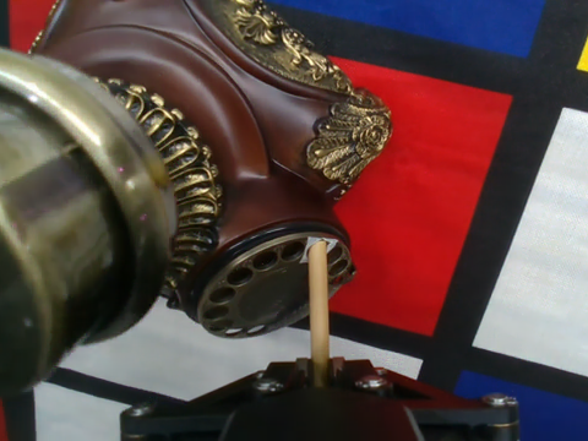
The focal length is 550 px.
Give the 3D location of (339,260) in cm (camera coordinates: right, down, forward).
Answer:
(2.3, 2.0, 27.7)

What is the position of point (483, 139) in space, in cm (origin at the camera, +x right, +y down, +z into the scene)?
(10.6, -4.6, 30.5)

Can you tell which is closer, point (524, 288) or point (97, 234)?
point (97, 234)

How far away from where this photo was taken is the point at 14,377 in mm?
90

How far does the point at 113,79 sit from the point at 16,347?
6.94 inches

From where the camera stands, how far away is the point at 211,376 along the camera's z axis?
1.394 ft

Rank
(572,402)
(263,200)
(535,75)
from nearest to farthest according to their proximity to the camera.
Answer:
(263,200) < (535,75) < (572,402)

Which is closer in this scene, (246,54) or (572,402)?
(246,54)

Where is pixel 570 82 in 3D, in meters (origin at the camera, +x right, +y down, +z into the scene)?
(0.145, -0.072, 0.283)

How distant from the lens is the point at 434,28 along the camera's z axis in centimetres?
28.7

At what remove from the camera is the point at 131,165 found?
9.3 cm

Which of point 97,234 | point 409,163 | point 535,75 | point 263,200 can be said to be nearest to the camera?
point 97,234

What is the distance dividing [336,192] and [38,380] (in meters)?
0.223

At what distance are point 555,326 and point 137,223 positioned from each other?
324 mm

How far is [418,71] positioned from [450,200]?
79mm

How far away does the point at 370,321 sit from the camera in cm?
37.5

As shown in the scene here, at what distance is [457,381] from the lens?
14.96 inches

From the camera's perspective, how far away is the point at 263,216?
0.831 ft

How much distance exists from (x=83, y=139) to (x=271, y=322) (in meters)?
0.220

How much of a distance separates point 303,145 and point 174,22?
81mm

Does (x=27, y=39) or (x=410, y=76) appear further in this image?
(x=27, y=39)

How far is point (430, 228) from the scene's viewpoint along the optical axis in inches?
13.22

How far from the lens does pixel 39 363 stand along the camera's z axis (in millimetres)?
87
